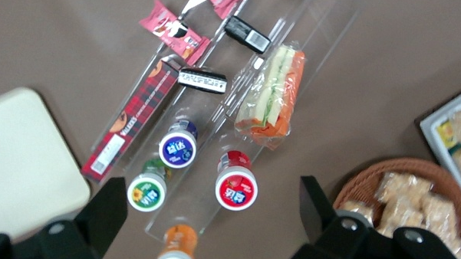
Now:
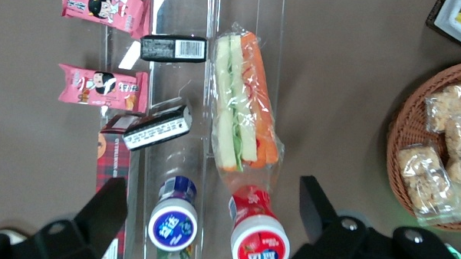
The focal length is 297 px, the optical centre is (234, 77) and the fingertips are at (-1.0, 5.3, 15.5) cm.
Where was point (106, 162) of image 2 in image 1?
[151, 83]
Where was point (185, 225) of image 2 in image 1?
[186, 153]
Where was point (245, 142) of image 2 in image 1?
[272, 113]
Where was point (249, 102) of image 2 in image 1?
[283, 92]
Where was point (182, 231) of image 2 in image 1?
[182, 156]
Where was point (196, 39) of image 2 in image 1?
[265, 37]
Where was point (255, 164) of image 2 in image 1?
[270, 129]
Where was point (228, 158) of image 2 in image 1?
[259, 114]
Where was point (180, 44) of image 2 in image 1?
[253, 34]
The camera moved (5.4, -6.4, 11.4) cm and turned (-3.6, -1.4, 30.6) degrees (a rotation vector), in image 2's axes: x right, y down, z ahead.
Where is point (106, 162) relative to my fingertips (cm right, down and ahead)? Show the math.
In image 1: (151, 83)
Lens distortion: small
With the camera's turn undone = (151, 83) rotated by (3.6, 1.4, -30.6) degrees = (168, 104)
Shift in x = 168 - 106 = 62 px
Pixels from centre = 168 - 234 = -66 px
Depth = (focal length · move right - pixels from centre · move ahead) / shift = (297 · 5.4 - (-66) · 11.4) / 62 = (1603.8 - (-752.4)) / 62 = 2356.2 / 62 = 38.0 cm
Right of the camera ≈ -16.5 cm
Down from the camera ≈ 11.0 cm
From the fingertips = (right, down, depth) - fingertips = (-16.5, 11.0, 38.0) - (-1.0, 5.3, 15.5) = (-15.5, 5.7, 22.5) cm
Between the fingers? no
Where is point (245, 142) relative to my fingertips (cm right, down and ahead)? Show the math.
In image 1: (272, 113)
Lens distortion: small
With the camera's turn undone = (272, 113) rotated by (3.6, 1.4, -30.6) degrees = (287, 69)
Shift in y = 69 - 142 = -73 px
Pixels from centre = 69 - 77 = -8 px
Depth = (focal length · move down - pixels from centre · move ahead) / shift = (297 · (-6.4) - (-8) · 11.4) / (-73) = (-1900.8 - (-91.2)) / (-73) = -1809.6 / (-73) = 24.8 cm
Right of the camera = (x - centre x) · depth / focal length = (245 - 234) · 24.8 / 297 = 0.9 cm
Down from the camera = (y - centre y) · depth / focal length = (142 - 77) · 24.8 / 297 = 5.4 cm
From the fingertips = (right, down, depth) - fingertips = (0.9, 5.4, 24.8) - (-1.0, 5.3, 15.5) = (1.9, 0.1, 9.3) cm
Between the fingers? no
